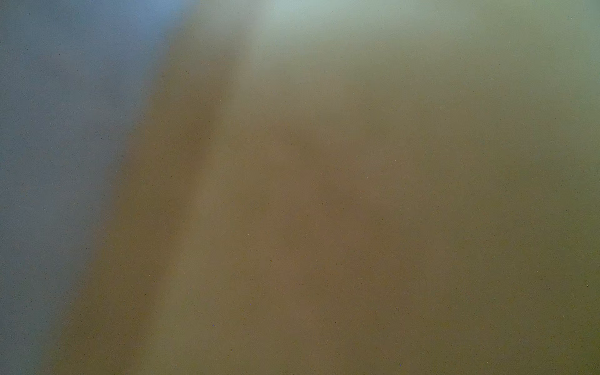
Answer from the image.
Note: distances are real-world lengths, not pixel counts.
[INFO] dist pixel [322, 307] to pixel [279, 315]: 0.5 inches.
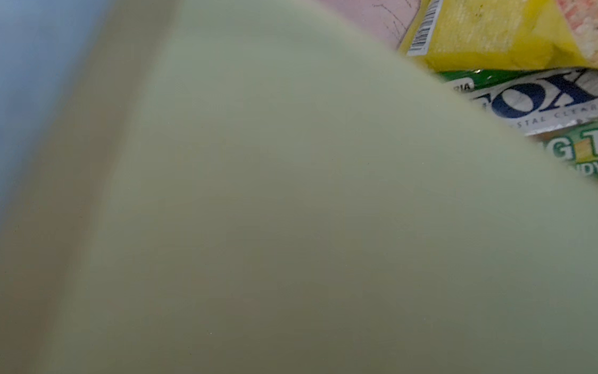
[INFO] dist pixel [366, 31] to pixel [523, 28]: 4.1 inches.
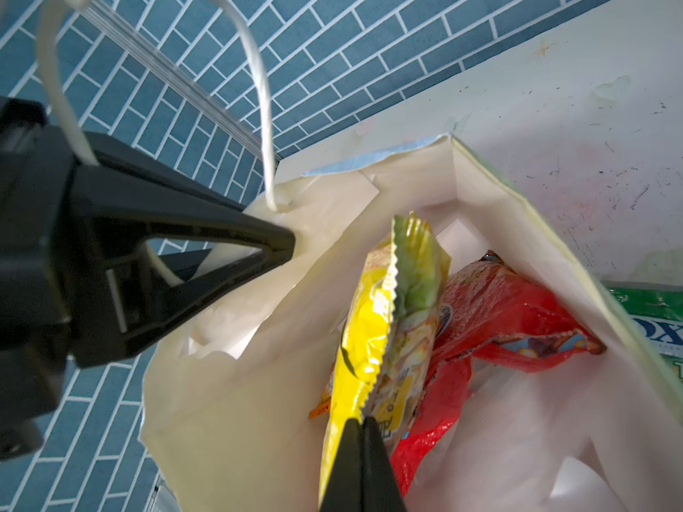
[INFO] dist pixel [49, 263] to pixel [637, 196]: 16.8 inches.
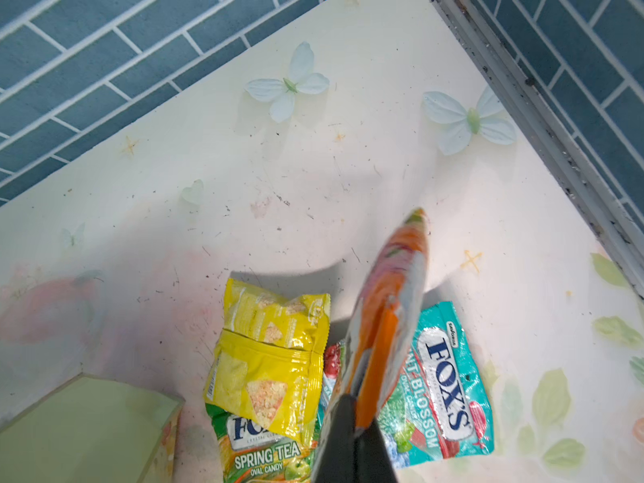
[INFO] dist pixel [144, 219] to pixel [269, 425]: 12.2 inches.
